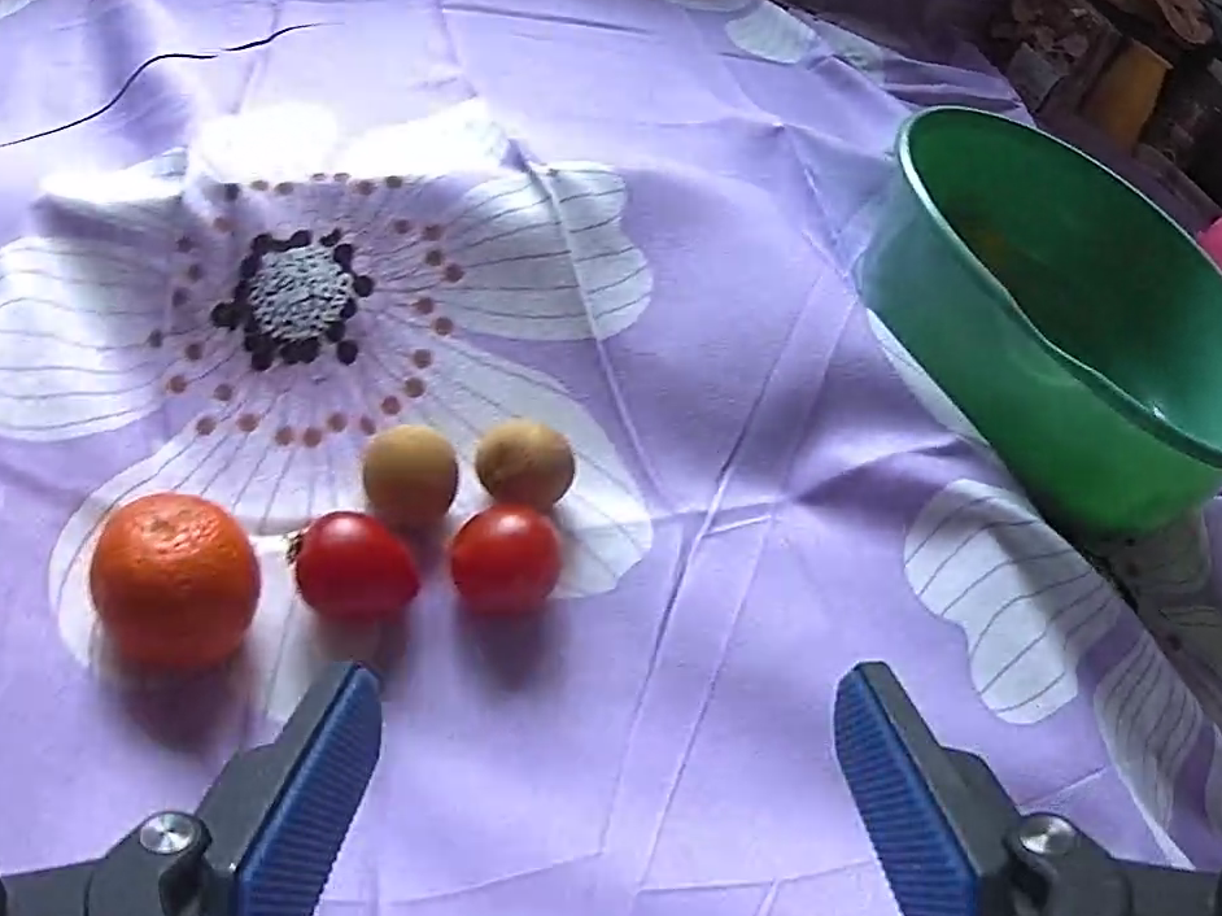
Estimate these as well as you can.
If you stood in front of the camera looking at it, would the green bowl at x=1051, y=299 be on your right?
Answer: no
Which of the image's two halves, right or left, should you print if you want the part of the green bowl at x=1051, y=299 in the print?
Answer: right
